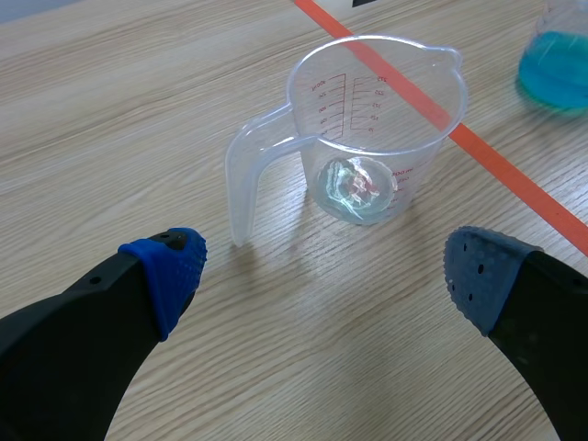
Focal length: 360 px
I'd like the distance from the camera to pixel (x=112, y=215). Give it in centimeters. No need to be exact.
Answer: Approximately 26 centimeters.
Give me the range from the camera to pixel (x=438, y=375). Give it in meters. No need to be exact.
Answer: Approximately 0.19 meters.
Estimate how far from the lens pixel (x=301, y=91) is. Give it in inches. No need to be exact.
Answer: Approximately 8 inches.
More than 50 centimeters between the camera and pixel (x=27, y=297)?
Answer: No.
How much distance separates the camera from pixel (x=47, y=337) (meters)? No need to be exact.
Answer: Approximately 0.06 meters.
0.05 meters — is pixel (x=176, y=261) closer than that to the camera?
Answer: No.
